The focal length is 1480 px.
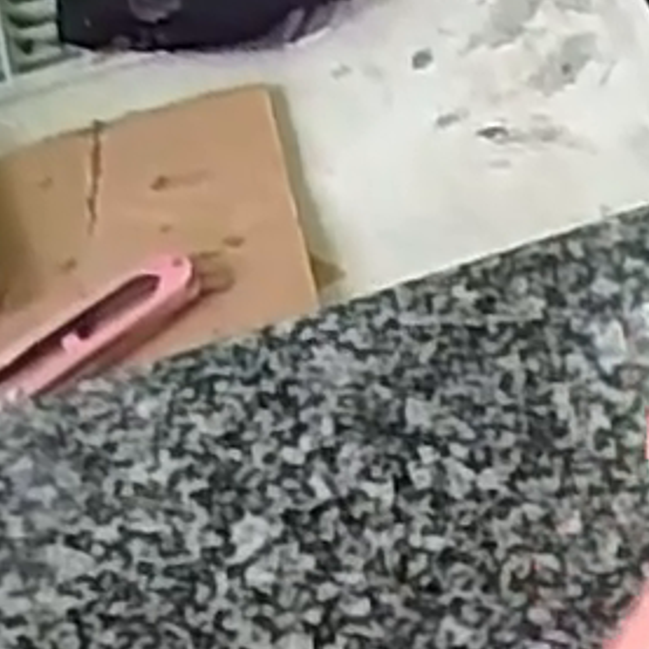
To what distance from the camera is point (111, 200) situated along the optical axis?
1.539ft

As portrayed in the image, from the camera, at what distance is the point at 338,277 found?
0.44 metres

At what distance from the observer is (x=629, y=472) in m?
0.36

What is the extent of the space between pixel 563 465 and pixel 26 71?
9.88 inches

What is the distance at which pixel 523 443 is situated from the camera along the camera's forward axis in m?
0.37

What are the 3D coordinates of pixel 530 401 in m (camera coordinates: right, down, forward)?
(0.053, 0.020, 0.378)

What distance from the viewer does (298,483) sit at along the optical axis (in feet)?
1.23

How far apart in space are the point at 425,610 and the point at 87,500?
0.09 metres

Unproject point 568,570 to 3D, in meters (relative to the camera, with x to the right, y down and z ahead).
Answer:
(0.058, 0.058, 0.348)

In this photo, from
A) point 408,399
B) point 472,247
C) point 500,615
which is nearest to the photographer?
point 500,615

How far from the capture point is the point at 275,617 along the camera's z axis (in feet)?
1.17

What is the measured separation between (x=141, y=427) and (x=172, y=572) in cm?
4.5

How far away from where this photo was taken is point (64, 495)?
386mm

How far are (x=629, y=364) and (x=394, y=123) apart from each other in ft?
0.44

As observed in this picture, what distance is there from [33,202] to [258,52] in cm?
9.0

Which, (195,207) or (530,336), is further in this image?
(195,207)

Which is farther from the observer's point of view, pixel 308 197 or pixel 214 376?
pixel 308 197

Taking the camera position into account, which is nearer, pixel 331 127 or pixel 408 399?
pixel 408 399

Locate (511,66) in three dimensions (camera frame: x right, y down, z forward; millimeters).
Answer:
(61, -83, 477)

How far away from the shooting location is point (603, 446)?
36.6cm

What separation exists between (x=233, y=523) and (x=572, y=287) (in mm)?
110

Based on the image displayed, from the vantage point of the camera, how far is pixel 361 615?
0.35 m

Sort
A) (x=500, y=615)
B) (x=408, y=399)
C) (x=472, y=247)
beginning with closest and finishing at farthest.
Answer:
(x=500, y=615)
(x=408, y=399)
(x=472, y=247)
